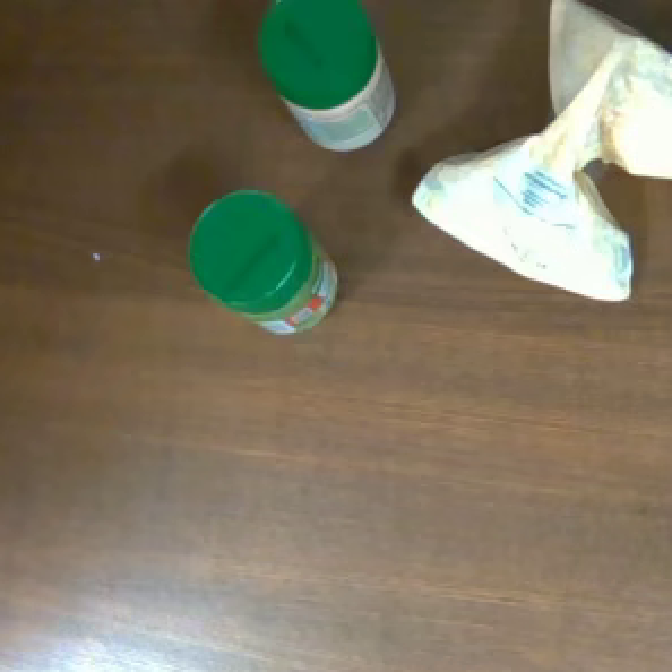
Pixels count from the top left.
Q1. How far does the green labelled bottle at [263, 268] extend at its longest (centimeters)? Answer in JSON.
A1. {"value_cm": 9.4}

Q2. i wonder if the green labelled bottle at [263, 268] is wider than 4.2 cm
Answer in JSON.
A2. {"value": true}

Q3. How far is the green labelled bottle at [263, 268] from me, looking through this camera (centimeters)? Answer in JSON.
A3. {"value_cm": 40.6}

